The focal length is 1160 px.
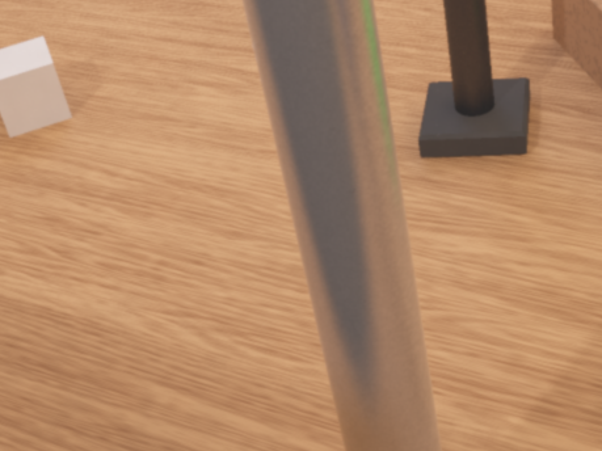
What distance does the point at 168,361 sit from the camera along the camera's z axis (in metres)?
0.521

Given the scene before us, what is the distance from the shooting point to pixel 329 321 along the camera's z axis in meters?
0.310

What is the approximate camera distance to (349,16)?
0.254 metres

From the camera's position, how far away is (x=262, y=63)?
0.265 m

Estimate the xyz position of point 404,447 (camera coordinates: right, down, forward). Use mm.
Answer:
(30, 65, 337)

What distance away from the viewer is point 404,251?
301mm

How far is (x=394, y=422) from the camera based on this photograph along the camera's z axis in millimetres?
330

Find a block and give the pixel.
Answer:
[25,87]

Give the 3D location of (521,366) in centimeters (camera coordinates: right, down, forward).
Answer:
(9.2, 5.9, 48.0)

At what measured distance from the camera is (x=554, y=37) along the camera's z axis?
679mm

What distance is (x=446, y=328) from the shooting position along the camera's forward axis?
0.506m
